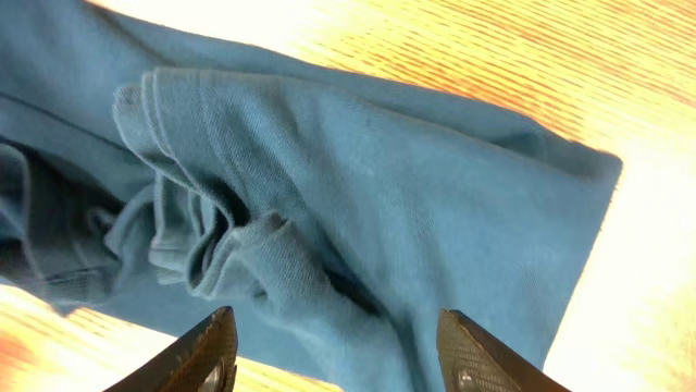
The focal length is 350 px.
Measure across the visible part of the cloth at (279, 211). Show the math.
Physical span ≈ 18.2 cm
Edge pixels: (244, 355), (316, 67)
Span in the image = √((316 − 244)² + (355 − 67)²) = 297 px
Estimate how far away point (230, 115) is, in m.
0.148
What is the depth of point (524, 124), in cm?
17.2
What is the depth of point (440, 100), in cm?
17.6
